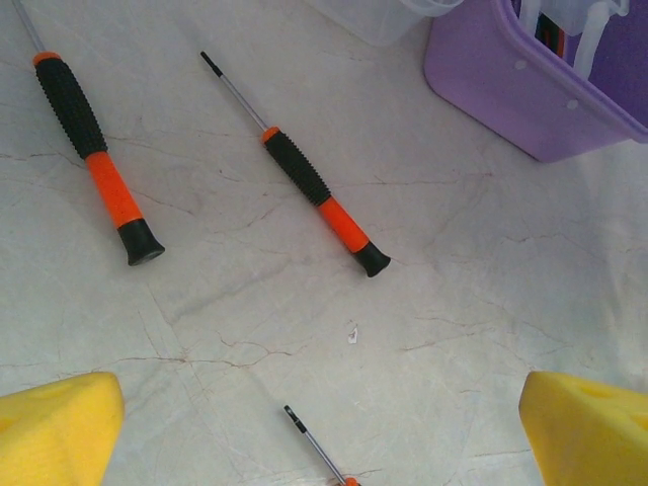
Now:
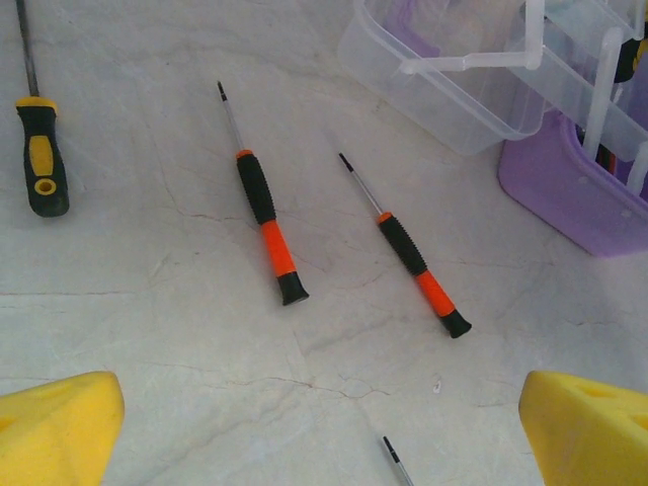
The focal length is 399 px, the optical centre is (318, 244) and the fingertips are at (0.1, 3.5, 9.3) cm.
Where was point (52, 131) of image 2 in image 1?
out of view
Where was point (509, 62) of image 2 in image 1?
out of view
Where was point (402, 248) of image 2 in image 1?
[297, 172]
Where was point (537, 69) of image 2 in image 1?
out of view
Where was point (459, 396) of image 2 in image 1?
[380, 342]
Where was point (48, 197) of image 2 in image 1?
out of view
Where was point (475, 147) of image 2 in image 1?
[392, 34]
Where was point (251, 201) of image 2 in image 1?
[66, 128]
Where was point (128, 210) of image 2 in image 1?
out of view
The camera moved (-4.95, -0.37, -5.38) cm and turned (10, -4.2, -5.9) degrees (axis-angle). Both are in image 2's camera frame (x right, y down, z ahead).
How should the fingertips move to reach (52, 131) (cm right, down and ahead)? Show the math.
Match in image 1: out of view, so can't triangulate
Depth ≈ 19.5 cm
Right of the camera ≈ -13.2 cm
Down from the camera ≈ -5.6 cm
From the fingertips = (right, down, depth) - fingertips = (-13.2, -5.6, 19.5) - (0.1, 3.5, 9.3) = (-13.3, -9.1, 10.2) cm
Between the fingers? no
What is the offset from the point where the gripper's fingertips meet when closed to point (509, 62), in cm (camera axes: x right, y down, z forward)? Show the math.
Match in image 1: out of view, so can't triangulate
Depth ≈ 24.0 cm
Right of the camera ≈ 11.7 cm
Down from the camera ≈ -11.1 cm
From the fingertips = (right, down, depth) - fingertips = (11.7, -11.1, 24.0) - (0.1, 3.5, 9.3) = (11.6, -14.6, 14.7) cm
Between the fingers? no
